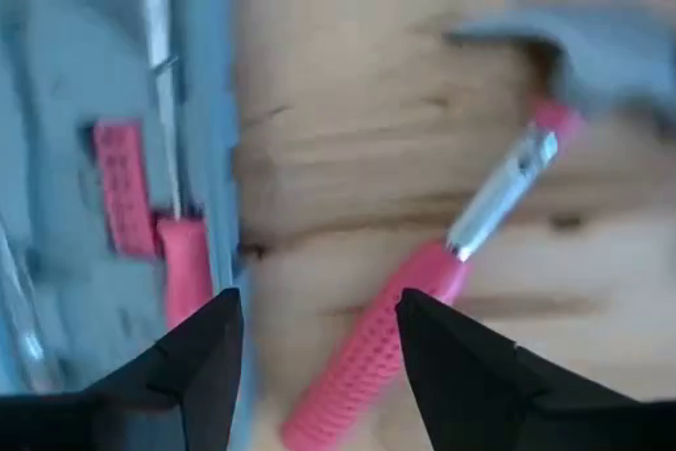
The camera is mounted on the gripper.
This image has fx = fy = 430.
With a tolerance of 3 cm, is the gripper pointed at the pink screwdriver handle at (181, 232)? No.
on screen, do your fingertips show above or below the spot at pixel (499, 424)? Above.
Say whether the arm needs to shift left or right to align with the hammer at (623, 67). Right.
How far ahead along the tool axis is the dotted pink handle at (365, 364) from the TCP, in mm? About 39 mm.
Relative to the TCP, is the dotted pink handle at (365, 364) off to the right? Yes.
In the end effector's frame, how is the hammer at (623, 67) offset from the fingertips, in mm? 83 mm right, then 59 mm up, then 34 mm forward.
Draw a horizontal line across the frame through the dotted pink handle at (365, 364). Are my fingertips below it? No.
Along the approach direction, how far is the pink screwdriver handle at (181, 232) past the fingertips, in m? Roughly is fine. About 0.05 m.
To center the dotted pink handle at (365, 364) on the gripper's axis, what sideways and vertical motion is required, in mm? 17 mm right, then 46 mm down.
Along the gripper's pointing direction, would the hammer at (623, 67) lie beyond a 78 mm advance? No.
